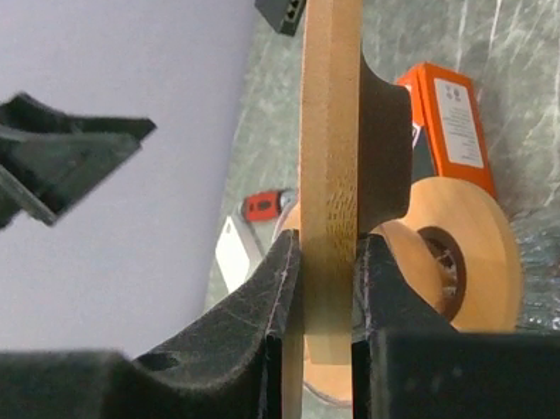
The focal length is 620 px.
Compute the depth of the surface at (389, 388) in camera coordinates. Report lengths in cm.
I'd say 3.7 cm.

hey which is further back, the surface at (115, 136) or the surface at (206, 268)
That would be the surface at (206, 268).

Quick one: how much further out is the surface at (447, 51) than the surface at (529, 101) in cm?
Estimated 8.5 cm.

